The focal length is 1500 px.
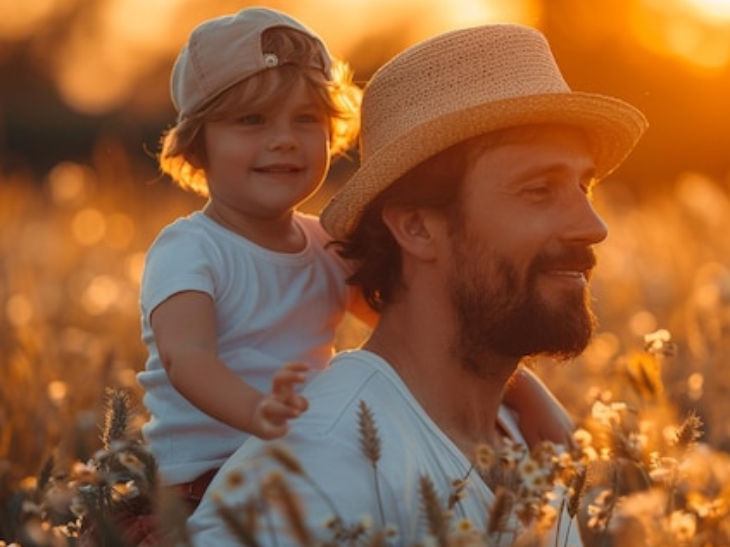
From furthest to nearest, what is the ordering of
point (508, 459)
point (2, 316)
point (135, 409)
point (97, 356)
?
point (2, 316) → point (97, 356) → point (135, 409) → point (508, 459)

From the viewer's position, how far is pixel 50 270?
36.6 ft

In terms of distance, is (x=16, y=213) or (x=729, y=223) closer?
(x=729, y=223)

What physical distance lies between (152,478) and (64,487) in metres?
1.50

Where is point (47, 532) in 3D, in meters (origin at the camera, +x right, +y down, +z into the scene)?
(-0.86, 0.70, 4.04)

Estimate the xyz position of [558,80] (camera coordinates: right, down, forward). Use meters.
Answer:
(0.49, -0.49, 3.82)

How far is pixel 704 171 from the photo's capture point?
25.1 m

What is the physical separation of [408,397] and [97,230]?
33.2ft

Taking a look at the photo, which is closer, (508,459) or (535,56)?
(508,459)

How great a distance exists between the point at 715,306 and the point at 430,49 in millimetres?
3724

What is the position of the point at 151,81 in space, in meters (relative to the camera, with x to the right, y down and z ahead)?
(-6.26, -5.60, 43.79)

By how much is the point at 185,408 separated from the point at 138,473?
1023mm

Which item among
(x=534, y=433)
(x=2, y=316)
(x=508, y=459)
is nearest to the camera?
(x=508, y=459)

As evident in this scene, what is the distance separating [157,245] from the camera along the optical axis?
3865mm

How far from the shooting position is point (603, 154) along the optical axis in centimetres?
404

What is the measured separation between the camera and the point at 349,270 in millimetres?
4207

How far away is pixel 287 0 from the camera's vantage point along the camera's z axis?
31980mm

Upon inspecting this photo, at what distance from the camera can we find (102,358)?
635 cm

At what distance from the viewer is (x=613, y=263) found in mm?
10419

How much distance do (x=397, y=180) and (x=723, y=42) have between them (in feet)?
50.5

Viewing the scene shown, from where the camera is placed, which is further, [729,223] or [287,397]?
[729,223]

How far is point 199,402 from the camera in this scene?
3379 mm

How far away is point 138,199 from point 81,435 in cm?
1098
